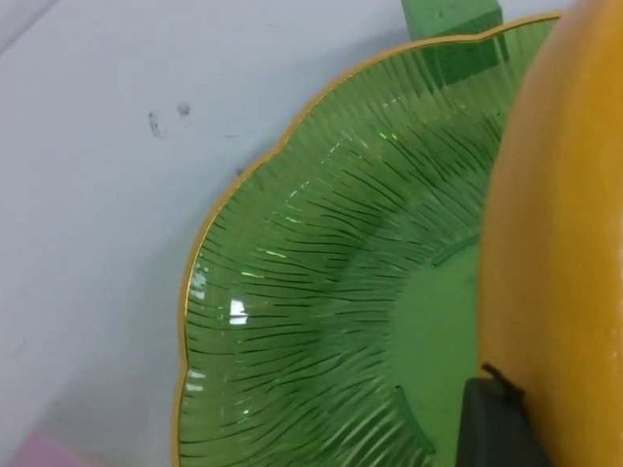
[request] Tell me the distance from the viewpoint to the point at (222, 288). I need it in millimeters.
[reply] 266 mm or so.
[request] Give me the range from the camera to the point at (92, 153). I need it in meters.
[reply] 0.379 m from the camera.
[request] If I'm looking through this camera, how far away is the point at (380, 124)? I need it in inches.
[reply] 11.3 in, roughly.
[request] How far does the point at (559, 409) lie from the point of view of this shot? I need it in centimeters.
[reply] Close to 10.0 cm.
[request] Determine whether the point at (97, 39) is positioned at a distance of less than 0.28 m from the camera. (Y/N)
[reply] N
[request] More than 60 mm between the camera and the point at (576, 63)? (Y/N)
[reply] Y
